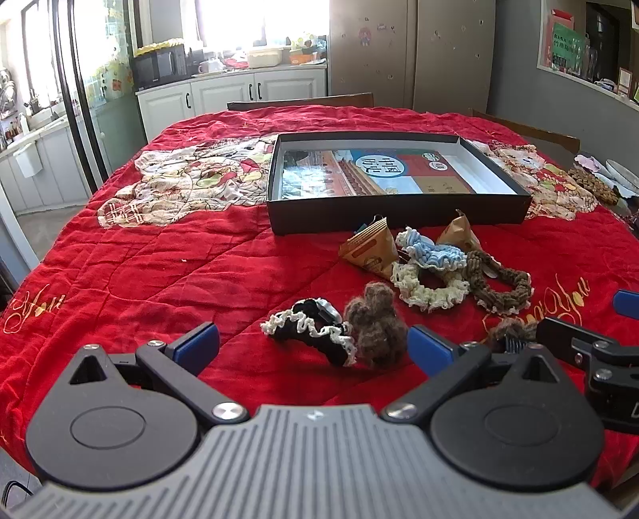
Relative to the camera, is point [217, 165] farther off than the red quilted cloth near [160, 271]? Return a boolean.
true
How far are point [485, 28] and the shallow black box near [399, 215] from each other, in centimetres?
approx. 160.7 cm
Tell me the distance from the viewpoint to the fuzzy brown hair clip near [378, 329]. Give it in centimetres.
approx. 16.7 cm
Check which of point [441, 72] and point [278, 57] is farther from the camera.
point [278, 57]
